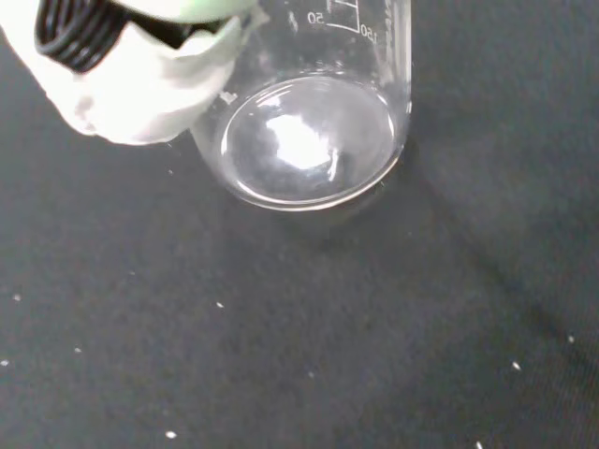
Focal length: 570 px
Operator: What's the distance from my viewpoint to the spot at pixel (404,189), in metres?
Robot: Depth: 0.171 metres.
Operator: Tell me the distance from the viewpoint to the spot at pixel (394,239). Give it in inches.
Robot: The camera is 6.3 inches from the spot at pixel (394,239).
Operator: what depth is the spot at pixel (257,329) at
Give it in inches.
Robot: Its depth is about 6.1 inches.
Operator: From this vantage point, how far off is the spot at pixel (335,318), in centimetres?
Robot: Maybe 15.0 centimetres.
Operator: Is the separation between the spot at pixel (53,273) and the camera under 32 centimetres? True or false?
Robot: true
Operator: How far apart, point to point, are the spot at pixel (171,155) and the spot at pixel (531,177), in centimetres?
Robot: Straight line: 12.3 centimetres.
